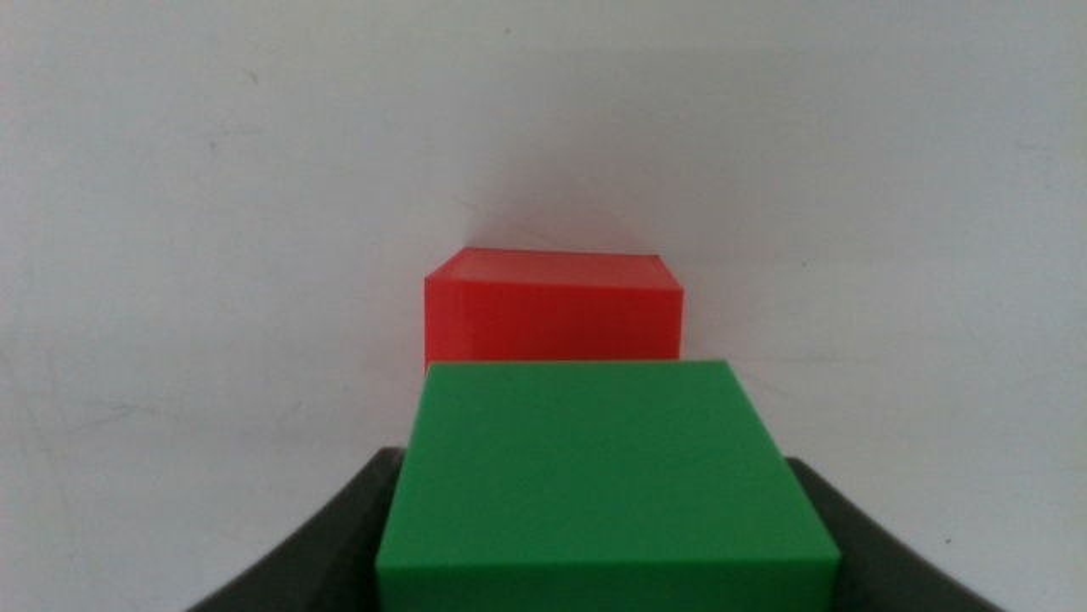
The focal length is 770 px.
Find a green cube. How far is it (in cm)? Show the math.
Position in the image: (602, 495)
Endpoints: (398, 486), (799, 486)
Size in the image = 799 - 398 = 401 px
Real size ≈ 5.2 cm
Distance from the camera = focal length · real size / size in the image = 770 · 5.2 / 401 = 10.0 cm
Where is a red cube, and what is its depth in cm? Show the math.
Position in the image: (522, 305)
Endpoints: (426, 306), (682, 301)
Size in the image = √((682 - 426)² + (306 - 301)²) = 256 px
Real size ≈ 5.2 cm
Distance from the camera = focal length · real size / size in the image = 770 · 5.2 / 256 = 15.6 cm
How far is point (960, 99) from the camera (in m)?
0.184
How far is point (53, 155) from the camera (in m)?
0.194
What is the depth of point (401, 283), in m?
0.197
